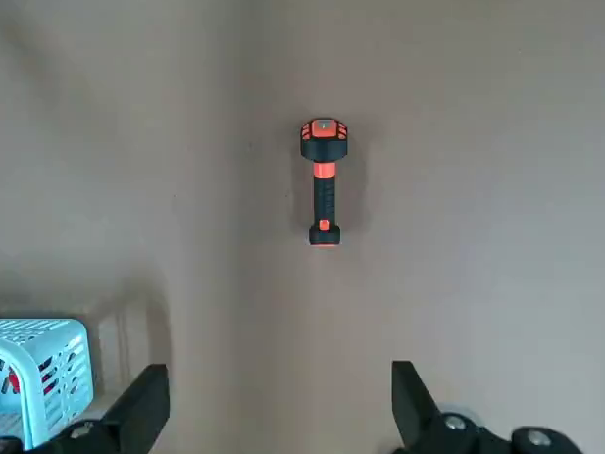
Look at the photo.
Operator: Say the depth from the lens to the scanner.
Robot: Roughly 54.9 centimeters
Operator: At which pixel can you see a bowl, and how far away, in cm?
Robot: This photo doesn't show any bowl.
